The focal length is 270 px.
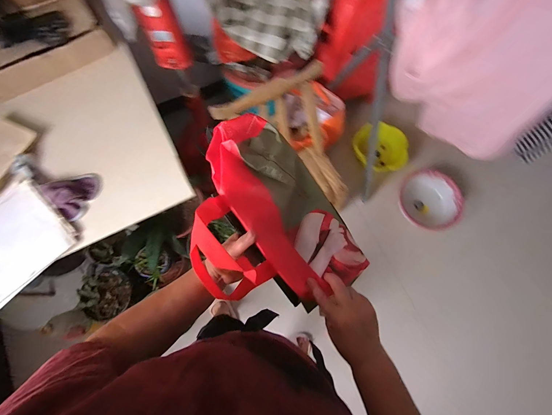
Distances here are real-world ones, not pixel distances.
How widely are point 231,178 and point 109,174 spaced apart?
20.41 inches

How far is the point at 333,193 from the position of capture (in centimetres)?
113.5

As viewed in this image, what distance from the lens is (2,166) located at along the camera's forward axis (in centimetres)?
70.1

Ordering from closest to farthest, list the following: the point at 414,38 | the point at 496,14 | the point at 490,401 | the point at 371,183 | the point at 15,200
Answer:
the point at 496,14, the point at 414,38, the point at 15,200, the point at 371,183, the point at 490,401

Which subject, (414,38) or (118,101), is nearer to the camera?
(414,38)

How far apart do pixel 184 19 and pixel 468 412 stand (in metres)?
2.580

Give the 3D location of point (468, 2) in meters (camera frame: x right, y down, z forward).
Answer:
(0.308, -0.327, 0.424)

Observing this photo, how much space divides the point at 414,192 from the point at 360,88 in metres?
0.584

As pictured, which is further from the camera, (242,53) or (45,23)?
(242,53)

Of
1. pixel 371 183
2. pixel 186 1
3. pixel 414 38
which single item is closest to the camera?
pixel 414 38

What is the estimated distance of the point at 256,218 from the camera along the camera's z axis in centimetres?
42.2

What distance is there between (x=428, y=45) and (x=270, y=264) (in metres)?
0.510

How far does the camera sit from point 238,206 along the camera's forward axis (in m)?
0.414

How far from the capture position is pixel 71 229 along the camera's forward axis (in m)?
0.676

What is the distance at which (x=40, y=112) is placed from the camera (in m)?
0.774

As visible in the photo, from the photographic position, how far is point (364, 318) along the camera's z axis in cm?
36.7

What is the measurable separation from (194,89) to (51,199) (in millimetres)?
600

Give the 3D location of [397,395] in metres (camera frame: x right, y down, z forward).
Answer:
(0.162, 0.250, 0.351)

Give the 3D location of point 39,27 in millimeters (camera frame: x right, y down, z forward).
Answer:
(-634, -480, 732)

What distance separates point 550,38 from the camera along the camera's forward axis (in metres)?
0.333

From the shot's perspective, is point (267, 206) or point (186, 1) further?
point (186, 1)

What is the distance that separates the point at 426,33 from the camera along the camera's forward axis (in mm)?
512

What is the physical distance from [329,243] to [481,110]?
1.101 feet
